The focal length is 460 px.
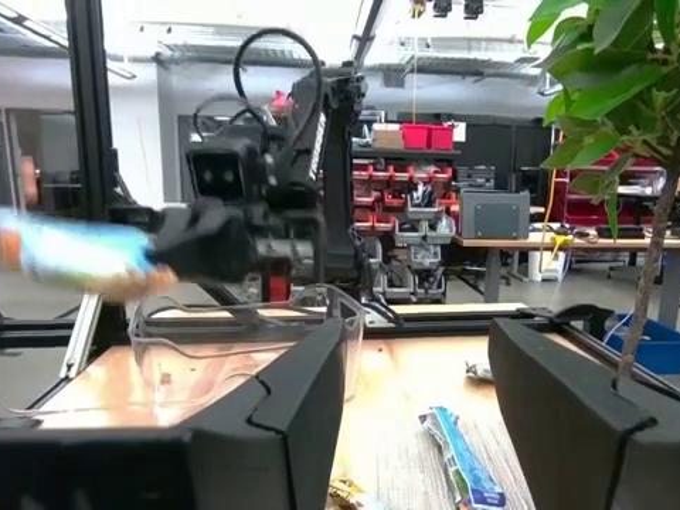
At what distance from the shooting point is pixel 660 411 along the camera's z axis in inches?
2.32

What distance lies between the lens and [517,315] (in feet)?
2.739

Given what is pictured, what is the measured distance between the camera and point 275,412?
0.062 metres

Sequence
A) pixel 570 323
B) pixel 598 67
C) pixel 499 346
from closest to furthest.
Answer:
pixel 499 346, pixel 598 67, pixel 570 323

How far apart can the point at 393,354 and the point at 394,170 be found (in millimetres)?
1952

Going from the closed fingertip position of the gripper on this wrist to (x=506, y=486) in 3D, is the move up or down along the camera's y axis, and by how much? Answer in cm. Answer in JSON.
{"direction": "down", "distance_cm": 18.8}

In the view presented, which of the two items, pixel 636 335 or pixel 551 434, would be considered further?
pixel 636 335

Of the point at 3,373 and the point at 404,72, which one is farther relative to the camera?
the point at 404,72

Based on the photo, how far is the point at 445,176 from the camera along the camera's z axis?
99.06 inches

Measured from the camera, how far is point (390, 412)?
524mm

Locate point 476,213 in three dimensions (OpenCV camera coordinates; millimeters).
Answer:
(711, -217, 2326)

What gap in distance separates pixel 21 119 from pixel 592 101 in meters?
5.222

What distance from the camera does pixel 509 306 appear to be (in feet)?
2.867

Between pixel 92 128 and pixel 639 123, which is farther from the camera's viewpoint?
pixel 92 128

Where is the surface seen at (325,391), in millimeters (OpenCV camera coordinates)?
(-2, 23, 78)

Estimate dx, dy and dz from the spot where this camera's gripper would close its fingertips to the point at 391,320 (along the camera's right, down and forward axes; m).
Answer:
(0.072, 0.095, 0.681)

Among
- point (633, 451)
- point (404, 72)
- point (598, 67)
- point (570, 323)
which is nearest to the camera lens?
point (633, 451)

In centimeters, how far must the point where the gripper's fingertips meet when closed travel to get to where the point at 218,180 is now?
30.8

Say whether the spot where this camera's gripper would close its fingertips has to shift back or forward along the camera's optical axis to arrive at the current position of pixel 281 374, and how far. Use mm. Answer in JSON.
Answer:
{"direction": "back", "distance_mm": 33}

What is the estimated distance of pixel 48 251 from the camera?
27.5 cm

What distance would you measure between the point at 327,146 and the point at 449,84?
170.19 inches

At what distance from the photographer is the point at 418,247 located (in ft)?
8.137

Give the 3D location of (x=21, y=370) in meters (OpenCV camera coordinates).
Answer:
(-0.414, 0.151, 0.625)

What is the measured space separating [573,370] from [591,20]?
0.825ft

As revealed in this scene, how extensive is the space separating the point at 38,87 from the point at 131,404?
4884 mm

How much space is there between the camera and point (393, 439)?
1.546 ft

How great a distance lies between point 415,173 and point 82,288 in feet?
7.713
